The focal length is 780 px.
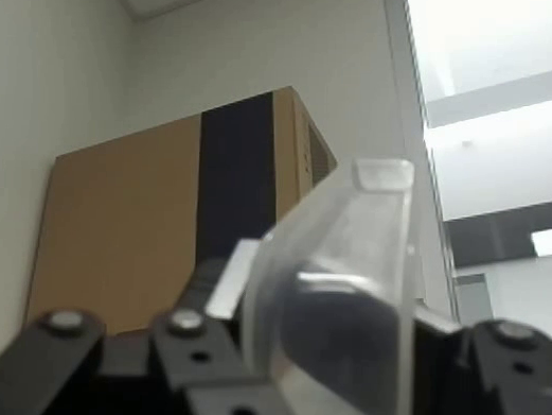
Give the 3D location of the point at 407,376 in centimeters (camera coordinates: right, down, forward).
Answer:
(2.3, 3.0, 14.6)

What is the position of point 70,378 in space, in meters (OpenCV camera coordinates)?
(-0.030, 0.025, 0.111)

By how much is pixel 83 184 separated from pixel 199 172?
0.320 metres

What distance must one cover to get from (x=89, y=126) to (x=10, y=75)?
38.7 centimetres

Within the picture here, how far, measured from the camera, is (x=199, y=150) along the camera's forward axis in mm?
1661

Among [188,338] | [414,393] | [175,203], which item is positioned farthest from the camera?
[175,203]

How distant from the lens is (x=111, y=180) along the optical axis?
171.7cm

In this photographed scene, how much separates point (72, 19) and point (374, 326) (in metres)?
2.207

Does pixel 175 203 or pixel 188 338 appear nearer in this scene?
pixel 188 338

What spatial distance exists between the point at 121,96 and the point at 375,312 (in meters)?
2.348

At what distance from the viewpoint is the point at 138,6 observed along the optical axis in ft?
8.652

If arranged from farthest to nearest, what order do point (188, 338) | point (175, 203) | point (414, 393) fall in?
point (175, 203), point (414, 393), point (188, 338)

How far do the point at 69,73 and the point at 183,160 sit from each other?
2.081 feet

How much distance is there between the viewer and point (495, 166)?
3.403 meters

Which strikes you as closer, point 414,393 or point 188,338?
point 188,338

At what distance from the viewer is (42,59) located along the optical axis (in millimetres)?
1955

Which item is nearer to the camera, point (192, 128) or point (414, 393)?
point (414, 393)

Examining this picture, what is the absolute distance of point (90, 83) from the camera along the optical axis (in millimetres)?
2215

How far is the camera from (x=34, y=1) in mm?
1995

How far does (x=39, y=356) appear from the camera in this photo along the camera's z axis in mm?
115

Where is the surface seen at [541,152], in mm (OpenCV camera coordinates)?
(1033, -222, 3372)

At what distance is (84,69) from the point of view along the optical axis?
7.188ft

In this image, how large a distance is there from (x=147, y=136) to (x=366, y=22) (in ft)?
2.663
